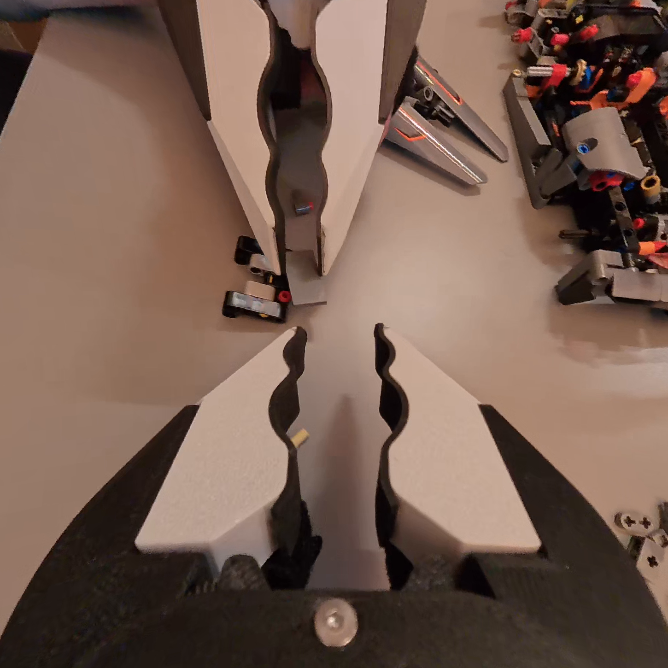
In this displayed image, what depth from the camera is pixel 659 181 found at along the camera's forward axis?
196 millimetres

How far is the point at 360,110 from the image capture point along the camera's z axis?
0.15 metres

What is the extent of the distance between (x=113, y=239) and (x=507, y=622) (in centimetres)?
23.1

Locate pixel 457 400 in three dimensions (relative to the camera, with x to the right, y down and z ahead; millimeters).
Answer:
(32, 18, 94)

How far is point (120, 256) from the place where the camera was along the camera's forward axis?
202mm

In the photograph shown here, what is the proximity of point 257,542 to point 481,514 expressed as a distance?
41 mm

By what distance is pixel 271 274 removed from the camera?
0.19m

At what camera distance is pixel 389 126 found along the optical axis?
23.1 centimetres

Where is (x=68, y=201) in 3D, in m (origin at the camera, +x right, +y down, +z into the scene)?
(-0.145, -0.071, 0.214)

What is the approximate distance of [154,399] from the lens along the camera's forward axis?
17.4cm

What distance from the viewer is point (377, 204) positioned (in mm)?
227

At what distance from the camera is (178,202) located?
21.8 cm

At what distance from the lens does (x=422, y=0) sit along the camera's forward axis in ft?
0.45

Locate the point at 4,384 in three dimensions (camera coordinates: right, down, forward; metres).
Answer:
(-0.152, 0.025, 0.173)

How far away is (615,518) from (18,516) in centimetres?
26.4
